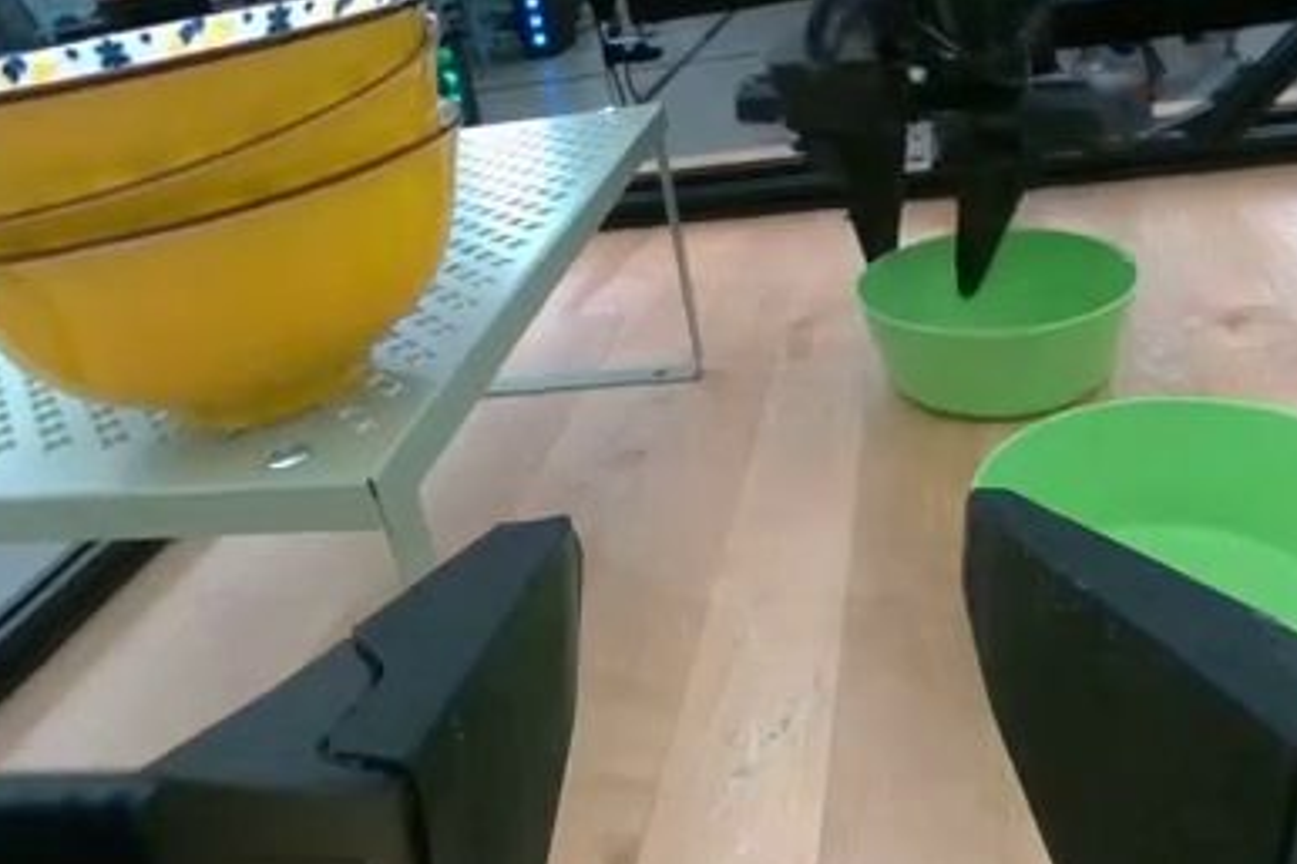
To slide the patterned bowl at (21, 132) toward the centre of the photo, which side of it should I push, left or right?
Answer:
Left.
After spinning the image half a turn, is the top green bowl at (1006, 351) on the left-hand side?
Answer:
Yes.
